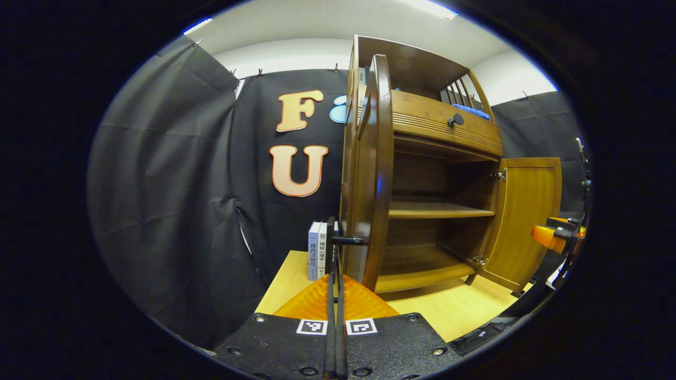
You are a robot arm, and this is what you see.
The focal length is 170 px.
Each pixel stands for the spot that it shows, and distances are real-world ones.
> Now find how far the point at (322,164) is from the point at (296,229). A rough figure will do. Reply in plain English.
That's roughly 9 inches.
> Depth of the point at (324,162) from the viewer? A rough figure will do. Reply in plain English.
Estimated at 18 inches.
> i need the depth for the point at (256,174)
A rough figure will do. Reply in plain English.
The camera is 18 inches from the point at (256,174).
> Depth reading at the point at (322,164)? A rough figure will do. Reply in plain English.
Around 18 inches.
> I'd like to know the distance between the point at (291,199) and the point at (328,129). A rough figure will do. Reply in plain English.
Estimated: 10 inches.
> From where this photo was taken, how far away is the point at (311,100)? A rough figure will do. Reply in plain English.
Approximately 18 inches.
